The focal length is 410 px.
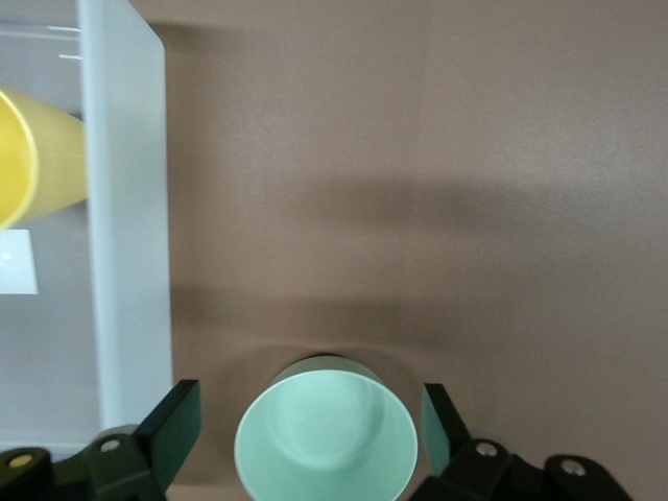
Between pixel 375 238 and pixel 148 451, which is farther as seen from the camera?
pixel 375 238

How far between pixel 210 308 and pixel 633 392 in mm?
329

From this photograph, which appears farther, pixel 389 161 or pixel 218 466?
pixel 218 466

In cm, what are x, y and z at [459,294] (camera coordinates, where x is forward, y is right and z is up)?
(29.1, 8.8, -2.9)

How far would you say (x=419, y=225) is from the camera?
28.0 centimetres

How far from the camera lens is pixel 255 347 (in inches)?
11.60

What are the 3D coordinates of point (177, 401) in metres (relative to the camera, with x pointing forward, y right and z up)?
(0.132, -0.052, -0.048)

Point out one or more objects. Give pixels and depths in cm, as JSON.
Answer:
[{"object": "white label", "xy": [18, 264], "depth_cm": 27.6}, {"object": "bowl", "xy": [327, 434], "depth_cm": 31.1}]

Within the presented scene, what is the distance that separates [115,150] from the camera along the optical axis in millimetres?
186

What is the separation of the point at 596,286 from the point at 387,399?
0.173 m

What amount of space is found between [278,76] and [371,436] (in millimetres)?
267

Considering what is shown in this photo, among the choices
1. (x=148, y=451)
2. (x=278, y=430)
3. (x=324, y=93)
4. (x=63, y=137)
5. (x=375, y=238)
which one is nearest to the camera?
(x=148, y=451)

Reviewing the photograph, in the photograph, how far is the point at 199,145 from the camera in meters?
0.264

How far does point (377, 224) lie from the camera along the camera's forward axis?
27.9cm

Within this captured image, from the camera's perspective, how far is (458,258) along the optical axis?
28.5 centimetres

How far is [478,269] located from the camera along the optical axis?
28.8 cm

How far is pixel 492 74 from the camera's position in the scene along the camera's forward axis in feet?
0.856

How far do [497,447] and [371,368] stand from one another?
19.9 centimetres
